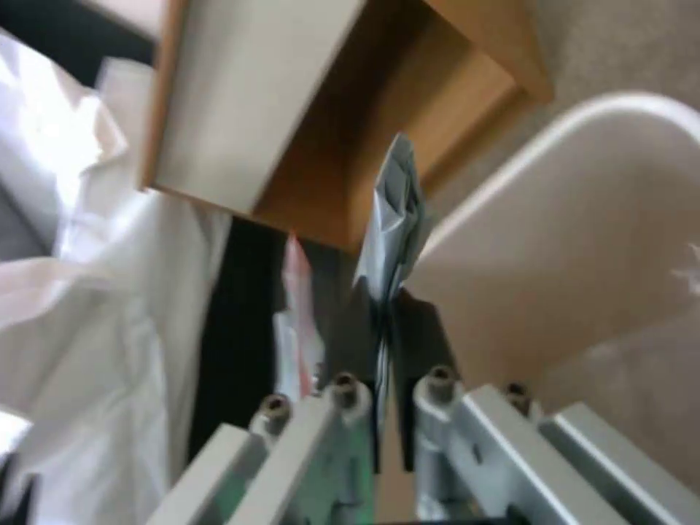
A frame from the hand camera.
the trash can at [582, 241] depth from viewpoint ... 231 mm
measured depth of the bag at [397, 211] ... 124 mm
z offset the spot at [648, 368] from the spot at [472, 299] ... 64 mm
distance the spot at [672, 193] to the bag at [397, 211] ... 171 mm
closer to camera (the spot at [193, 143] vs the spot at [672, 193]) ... the spot at [672, 193]
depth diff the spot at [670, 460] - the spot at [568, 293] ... 42 mm
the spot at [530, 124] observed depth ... 483 mm
